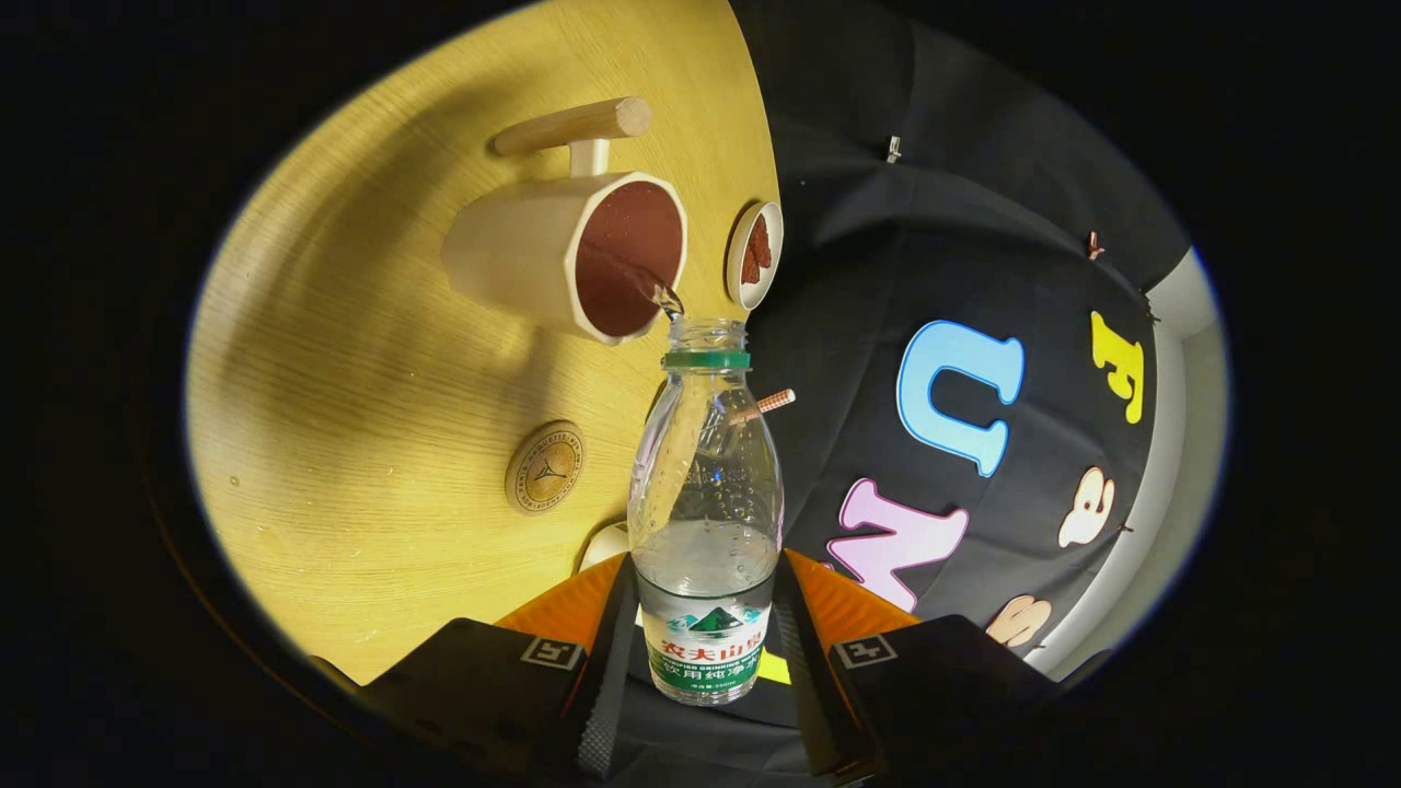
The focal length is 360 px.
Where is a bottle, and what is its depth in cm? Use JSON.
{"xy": [706, 514], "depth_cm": 11.0}
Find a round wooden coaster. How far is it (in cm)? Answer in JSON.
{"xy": [545, 467], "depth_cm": 26.5}
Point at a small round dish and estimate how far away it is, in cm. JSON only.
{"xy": [755, 254], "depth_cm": 56.1}
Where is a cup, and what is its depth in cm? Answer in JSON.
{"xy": [569, 254], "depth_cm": 9.7}
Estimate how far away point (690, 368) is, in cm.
11.2
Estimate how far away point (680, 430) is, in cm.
11.3
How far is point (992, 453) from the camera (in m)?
0.58
